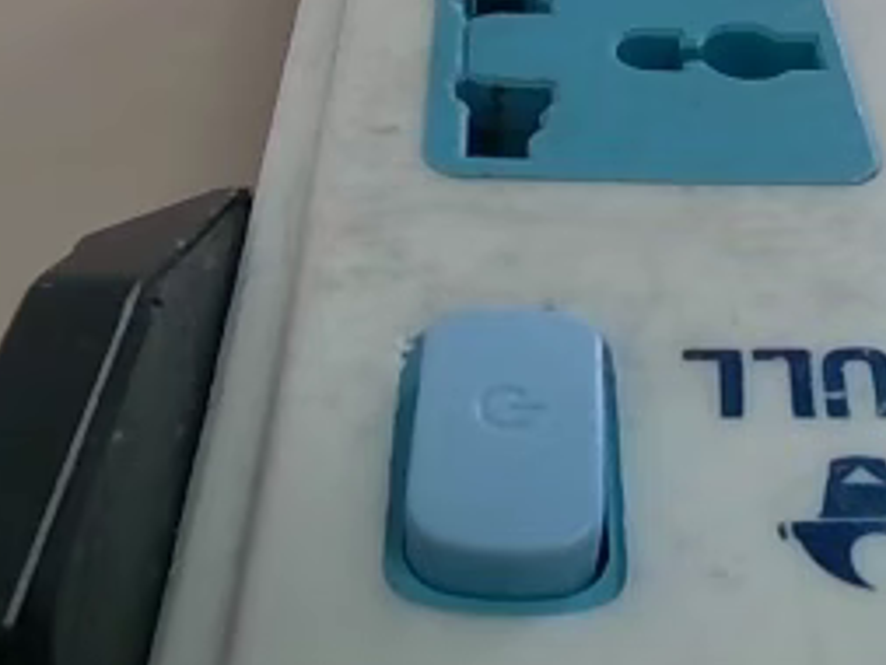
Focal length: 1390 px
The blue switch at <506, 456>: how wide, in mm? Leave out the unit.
12
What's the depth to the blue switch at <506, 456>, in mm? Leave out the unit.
74
